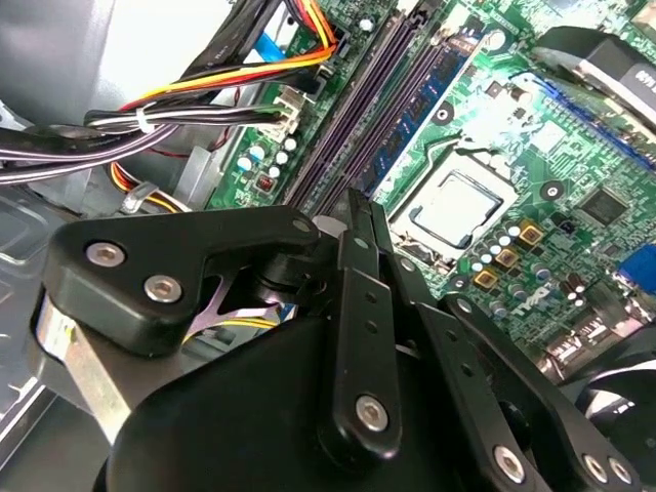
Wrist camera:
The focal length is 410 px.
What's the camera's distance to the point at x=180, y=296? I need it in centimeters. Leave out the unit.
7.5
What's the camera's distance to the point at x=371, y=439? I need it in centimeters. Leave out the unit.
6.0
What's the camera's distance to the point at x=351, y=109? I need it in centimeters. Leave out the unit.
19.9
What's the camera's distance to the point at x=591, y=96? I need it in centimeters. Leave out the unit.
13.2
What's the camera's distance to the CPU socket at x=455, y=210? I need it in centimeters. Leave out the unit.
22.3
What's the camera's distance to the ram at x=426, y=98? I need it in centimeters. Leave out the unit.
18.7
